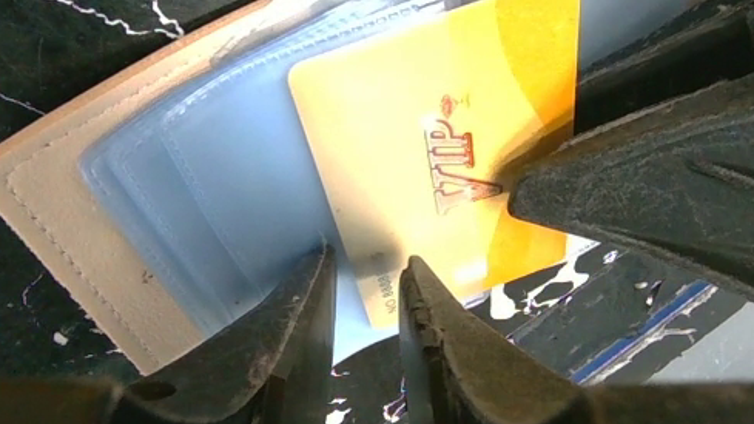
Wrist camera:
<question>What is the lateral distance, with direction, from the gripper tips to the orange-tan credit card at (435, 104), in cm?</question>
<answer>Approximately 1.5 cm right.</answer>
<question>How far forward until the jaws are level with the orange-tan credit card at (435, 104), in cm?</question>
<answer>The orange-tan credit card at (435, 104): 1.1 cm.</answer>
